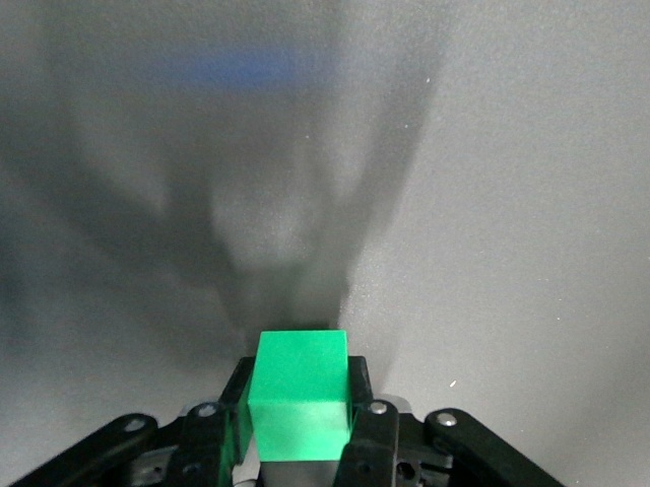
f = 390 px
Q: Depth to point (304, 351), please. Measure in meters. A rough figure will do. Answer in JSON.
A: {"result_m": 0.15}
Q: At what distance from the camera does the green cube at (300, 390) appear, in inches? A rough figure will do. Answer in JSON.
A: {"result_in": 6}
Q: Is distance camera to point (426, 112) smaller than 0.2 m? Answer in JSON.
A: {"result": true}
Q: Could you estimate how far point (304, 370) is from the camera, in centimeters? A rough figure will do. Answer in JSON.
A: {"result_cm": 15}
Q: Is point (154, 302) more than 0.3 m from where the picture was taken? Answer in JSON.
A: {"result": false}
